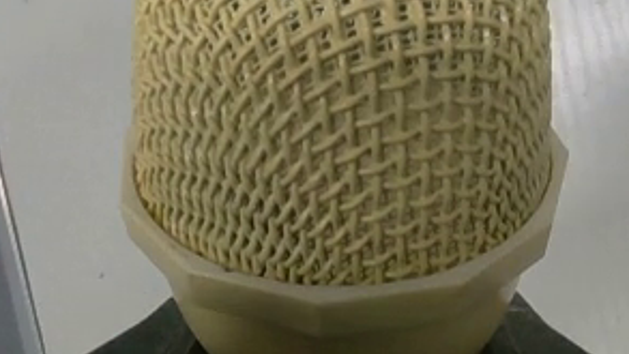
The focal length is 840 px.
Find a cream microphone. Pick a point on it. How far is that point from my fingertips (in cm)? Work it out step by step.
Where the fingertips would meet: at (358, 272), depth ≈ 14.9 cm
Cream microphone: at (348, 155), depth ≈ 7.5 cm
Forward = object depth - fingertip depth = 7.5 - 14.9 = -7.4 cm
Right of the fingertips ≈ 0.2 cm
Down from the fingertips ≈ -2.0 cm
Straight-line distance = √(forward² + right² + down²) = √((-7.4)² + 0.2² + (-2.0)²) = 7.7 cm
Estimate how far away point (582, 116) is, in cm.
26.2
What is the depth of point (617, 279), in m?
0.262
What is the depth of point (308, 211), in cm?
7.7
